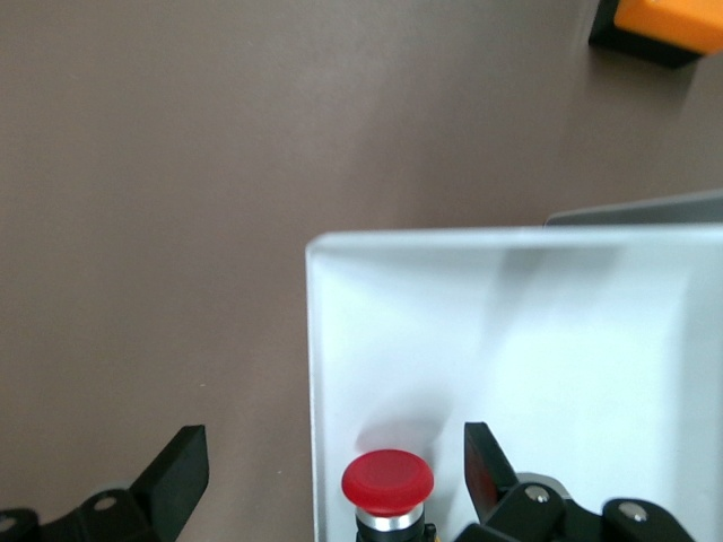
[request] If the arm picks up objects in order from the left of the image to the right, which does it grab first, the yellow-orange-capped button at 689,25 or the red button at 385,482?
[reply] the red button
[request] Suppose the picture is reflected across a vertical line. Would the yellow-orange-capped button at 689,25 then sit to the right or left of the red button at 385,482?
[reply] left
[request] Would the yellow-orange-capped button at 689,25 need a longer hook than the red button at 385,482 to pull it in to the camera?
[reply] yes
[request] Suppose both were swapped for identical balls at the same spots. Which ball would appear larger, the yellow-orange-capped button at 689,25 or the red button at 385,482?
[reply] the red button
